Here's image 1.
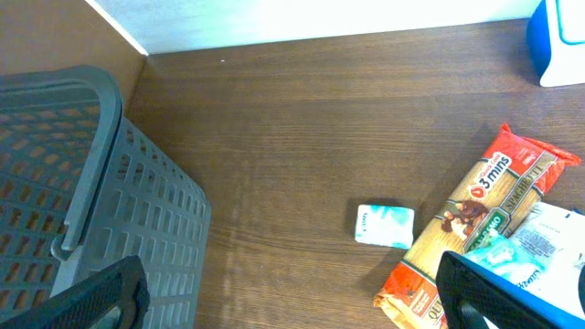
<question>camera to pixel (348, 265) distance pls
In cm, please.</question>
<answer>43.1 centimeters.</answer>
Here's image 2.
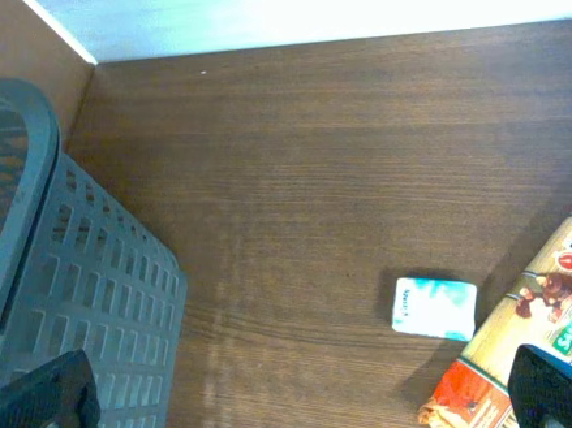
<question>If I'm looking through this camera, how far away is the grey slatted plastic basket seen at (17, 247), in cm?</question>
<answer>23.8 centimeters.</answer>
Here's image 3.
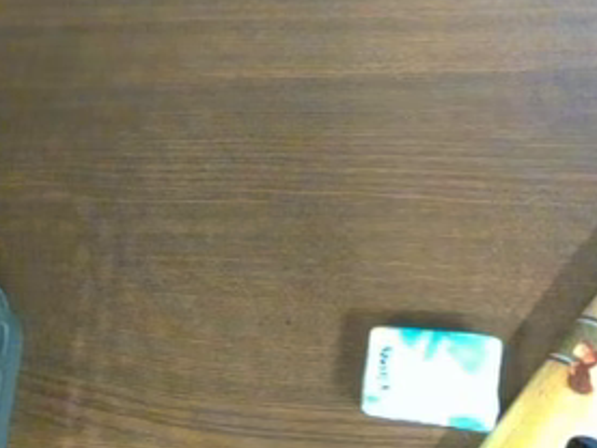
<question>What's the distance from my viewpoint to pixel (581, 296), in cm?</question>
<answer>45.9 centimeters.</answer>
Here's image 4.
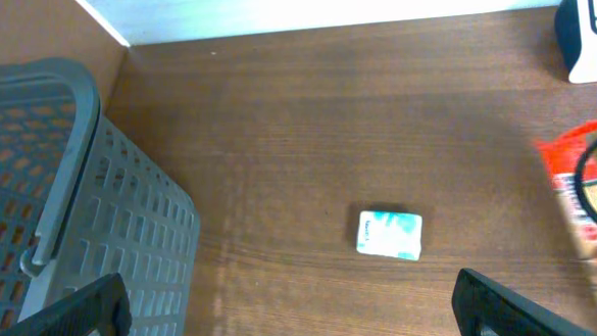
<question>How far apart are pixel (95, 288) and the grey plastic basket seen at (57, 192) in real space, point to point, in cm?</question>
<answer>18.8 centimeters.</answer>
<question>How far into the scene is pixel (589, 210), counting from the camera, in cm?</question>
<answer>36.3 centimeters.</answer>
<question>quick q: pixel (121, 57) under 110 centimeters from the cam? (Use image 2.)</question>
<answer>Yes.</answer>
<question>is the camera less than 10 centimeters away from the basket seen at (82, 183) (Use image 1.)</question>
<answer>No.</answer>
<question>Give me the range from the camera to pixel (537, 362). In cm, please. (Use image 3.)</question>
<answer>44.6 centimeters.</answer>
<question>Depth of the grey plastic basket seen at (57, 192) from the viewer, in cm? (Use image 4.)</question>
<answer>22.8 centimeters.</answer>
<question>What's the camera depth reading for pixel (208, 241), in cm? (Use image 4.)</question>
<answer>49.9 centimeters.</answer>
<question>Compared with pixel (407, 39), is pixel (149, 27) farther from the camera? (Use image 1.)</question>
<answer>Yes.</answer>
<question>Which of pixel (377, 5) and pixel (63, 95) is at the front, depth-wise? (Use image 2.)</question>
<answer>Pixel (377, 5).</answer>
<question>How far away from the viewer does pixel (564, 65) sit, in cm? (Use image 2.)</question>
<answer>49.5 centimeters.</answer>
